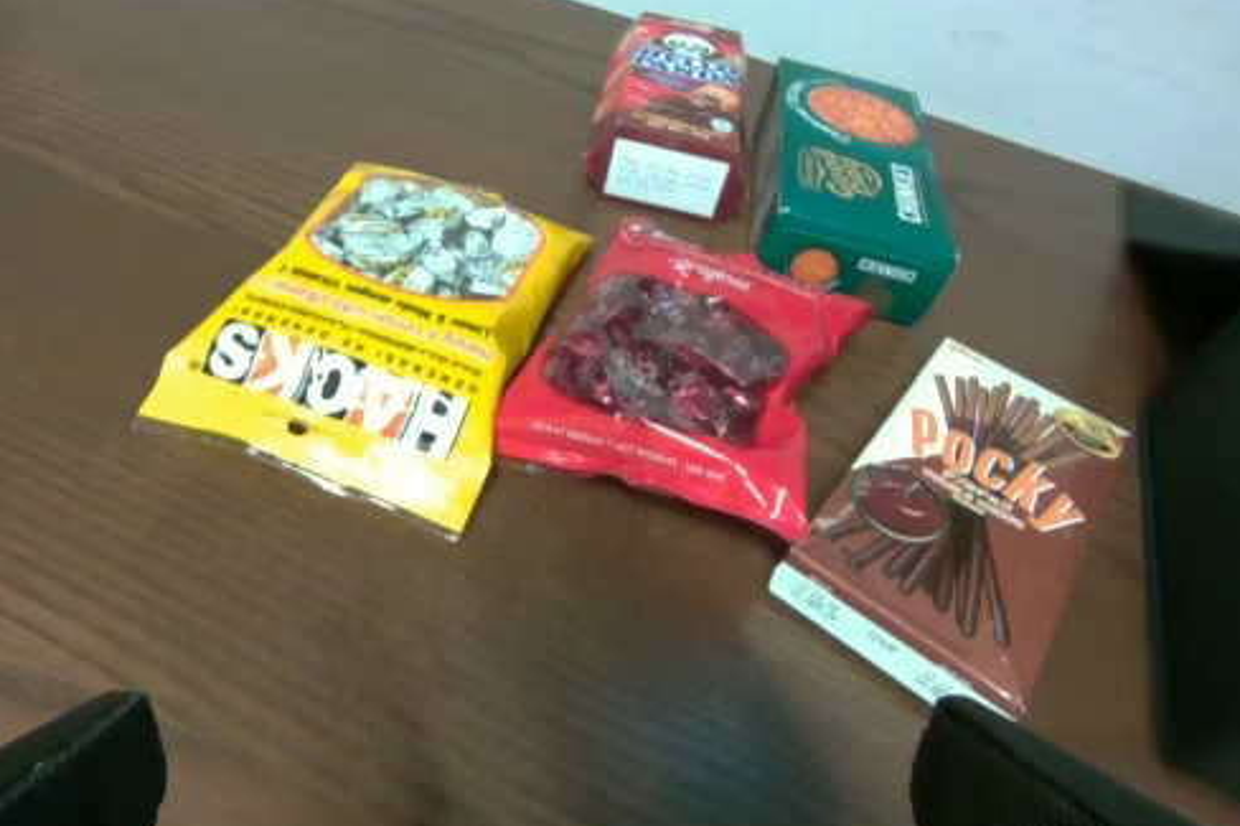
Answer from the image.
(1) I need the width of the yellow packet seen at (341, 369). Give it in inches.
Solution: roughly 3.8 in
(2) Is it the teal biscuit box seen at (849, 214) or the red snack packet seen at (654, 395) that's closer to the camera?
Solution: the red snack packet
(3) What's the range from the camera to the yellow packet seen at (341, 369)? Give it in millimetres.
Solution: roughly 271 mm
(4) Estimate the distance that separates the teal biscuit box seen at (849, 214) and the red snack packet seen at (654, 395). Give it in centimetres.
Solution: roughly 14.4 cm
